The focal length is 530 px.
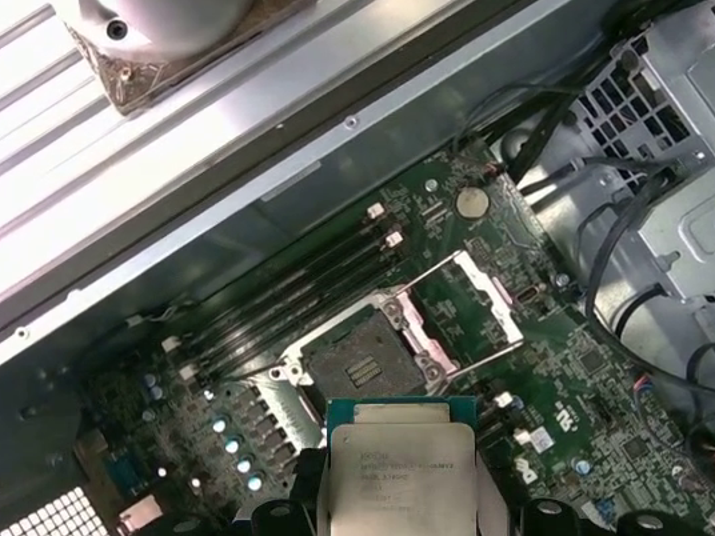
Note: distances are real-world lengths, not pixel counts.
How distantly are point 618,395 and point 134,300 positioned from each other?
11.19 inches

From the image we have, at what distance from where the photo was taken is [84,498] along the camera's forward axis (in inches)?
11.52

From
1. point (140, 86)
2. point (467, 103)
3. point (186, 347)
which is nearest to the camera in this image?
point (467, 103)

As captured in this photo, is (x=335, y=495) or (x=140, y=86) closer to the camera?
(x=335, y=495)

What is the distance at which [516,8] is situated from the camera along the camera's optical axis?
0.614 feet

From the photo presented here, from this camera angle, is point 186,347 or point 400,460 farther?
point 186,347

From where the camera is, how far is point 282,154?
188 mm

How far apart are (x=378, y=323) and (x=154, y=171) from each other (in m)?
0.189

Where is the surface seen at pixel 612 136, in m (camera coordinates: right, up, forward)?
(0.156, 0.080, 0.318)

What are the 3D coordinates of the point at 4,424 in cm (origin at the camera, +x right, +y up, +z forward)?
(-15.5, -6.9, 23.5)

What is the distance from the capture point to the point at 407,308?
319 millimetres

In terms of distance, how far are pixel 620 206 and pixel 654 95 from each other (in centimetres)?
9.1

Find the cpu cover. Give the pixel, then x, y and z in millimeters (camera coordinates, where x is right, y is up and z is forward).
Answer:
(471, 299), at (71, -20, 329)

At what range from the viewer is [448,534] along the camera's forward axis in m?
0.150

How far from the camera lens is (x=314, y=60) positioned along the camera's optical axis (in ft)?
1.210

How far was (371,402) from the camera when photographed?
16.3 cm

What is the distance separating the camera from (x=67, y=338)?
0.249 m

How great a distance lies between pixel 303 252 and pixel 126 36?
0.598ft
